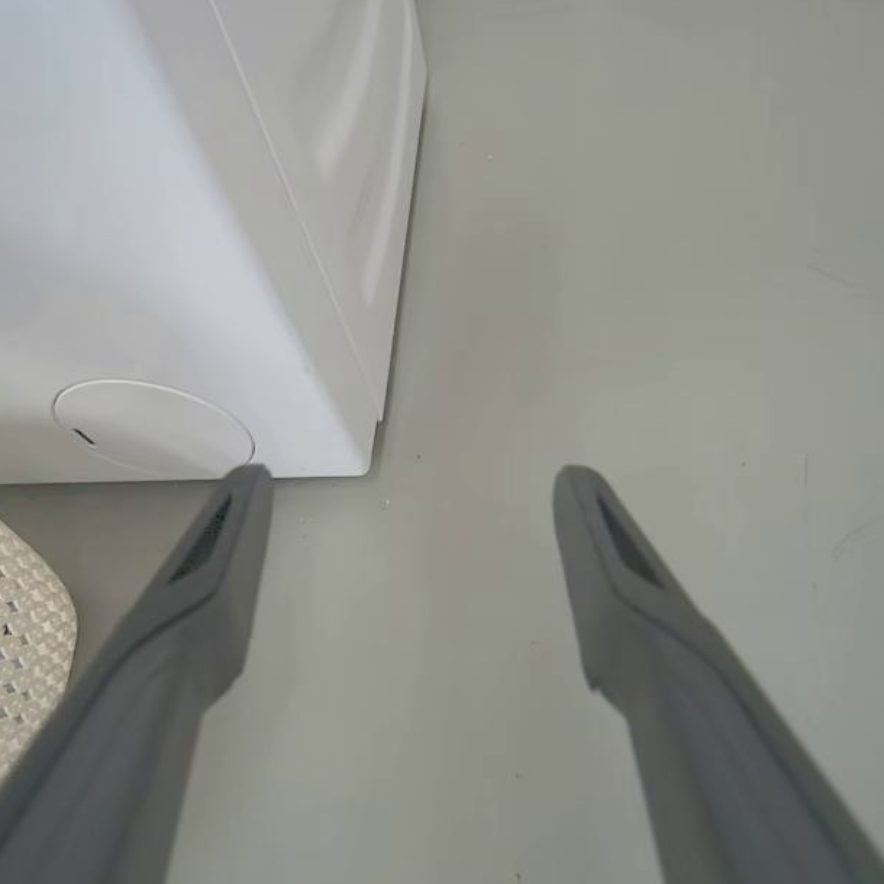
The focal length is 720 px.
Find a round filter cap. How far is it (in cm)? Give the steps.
Pixel: (154, 429)
Endpoints: (53, 402), (251, 458)
Span in the image = sqrt((251 - 53)**2 + (458 - 402)**2) = 206 px
Actual span ~ 10.8 cm
Depth = focal length * actual span / span in the image = 720 * 10.8 / 206 = 37.7 cm
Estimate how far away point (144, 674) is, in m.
0.068
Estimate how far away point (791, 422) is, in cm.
37.9
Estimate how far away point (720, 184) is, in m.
0.481
